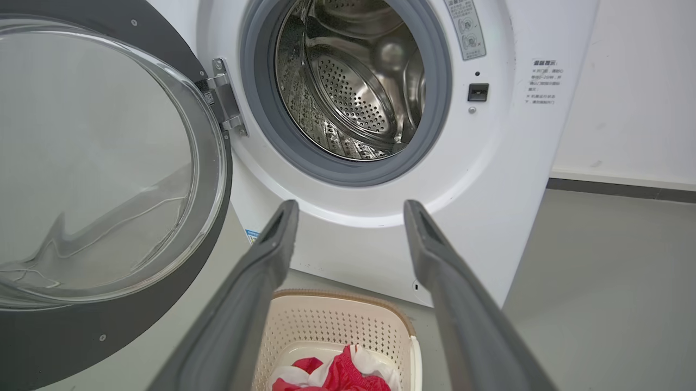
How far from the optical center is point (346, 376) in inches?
18.03

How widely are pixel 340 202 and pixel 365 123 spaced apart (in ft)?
1.255

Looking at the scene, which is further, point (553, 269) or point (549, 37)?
point (553, 269)

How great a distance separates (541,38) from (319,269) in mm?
599

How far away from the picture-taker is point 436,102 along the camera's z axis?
35.8cm

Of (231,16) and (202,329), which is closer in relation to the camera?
(202,329)

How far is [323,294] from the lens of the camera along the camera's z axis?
0.513 meters

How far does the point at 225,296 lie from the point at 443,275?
6.1cm

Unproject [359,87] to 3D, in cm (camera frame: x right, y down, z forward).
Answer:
(4.2, -31.0, 77.6)

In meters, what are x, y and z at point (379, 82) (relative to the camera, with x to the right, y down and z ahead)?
(0.097, -0.316, 0.751)

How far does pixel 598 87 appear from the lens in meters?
0.718

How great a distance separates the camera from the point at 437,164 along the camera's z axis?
41.0cm

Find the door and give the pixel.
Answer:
(108, 325)

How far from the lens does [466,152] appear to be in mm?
381

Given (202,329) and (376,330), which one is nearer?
(202,329)

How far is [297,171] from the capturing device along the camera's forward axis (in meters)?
0.538

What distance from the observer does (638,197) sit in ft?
2.687

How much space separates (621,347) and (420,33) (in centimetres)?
70.0
